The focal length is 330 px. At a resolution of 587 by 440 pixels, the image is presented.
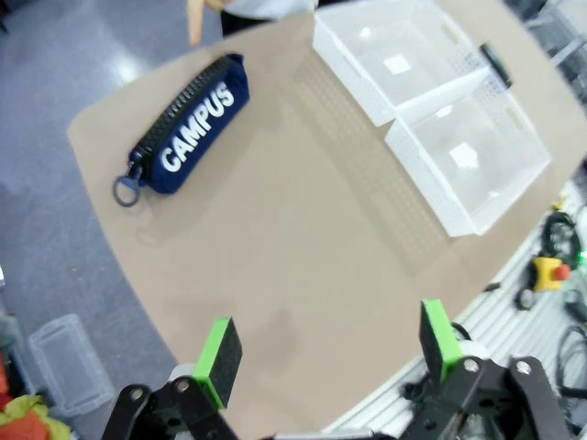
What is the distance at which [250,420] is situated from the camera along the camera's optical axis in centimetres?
38.6

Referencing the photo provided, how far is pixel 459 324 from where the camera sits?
608 mm

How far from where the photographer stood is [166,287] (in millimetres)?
408

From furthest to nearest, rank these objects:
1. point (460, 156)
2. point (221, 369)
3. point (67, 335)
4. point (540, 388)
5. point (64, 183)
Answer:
point (64, 183) → point (67, 335) → point (460, 156) → point (221, 369) → point (540, 388)

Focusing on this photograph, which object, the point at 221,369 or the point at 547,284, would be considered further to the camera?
the point at 547,284

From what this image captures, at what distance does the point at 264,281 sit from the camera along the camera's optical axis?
43.3 cm

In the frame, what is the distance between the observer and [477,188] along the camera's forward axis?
0.529 m

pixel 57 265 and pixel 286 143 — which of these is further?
pixel 57 265

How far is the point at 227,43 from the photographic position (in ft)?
1.681

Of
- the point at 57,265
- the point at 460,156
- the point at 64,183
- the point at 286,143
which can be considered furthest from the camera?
the point at 64,183

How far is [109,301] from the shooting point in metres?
1.204

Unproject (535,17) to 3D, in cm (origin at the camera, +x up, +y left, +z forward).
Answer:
(210.4, -243.2, 224.4)

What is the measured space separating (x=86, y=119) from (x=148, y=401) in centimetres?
50.4

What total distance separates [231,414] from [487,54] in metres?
0.822

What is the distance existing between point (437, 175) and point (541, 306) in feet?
1.807

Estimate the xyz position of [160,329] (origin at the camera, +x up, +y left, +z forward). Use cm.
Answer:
(-13.6, 17.6, 39.4)

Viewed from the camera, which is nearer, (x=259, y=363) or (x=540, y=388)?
(x=540, y=388)

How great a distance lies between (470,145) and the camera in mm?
548

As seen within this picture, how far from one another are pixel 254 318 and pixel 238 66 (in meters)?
0.343

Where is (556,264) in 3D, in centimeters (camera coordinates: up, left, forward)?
(-9.4, -62.5, 62.0)

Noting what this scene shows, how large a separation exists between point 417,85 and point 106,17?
197.6 cm

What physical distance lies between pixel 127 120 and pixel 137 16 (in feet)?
5.584

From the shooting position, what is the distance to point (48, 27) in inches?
57.25
